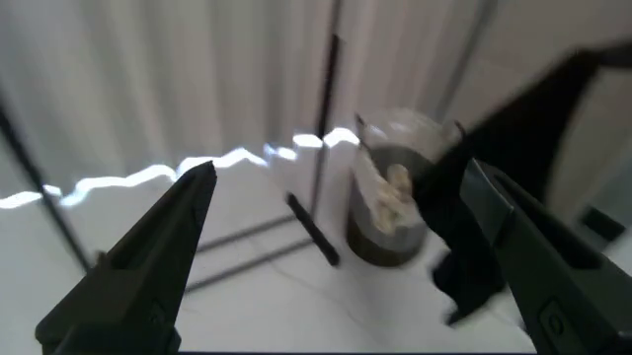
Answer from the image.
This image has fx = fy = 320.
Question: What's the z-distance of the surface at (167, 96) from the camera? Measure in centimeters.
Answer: 123.1

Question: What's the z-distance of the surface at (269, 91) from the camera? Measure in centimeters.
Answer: 140.6

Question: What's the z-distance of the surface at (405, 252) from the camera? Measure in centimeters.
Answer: 107.7

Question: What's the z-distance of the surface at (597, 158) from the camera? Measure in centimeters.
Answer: 128.5

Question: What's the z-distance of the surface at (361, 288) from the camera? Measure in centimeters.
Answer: 114.0

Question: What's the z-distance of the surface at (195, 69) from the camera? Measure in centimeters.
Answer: 123.0

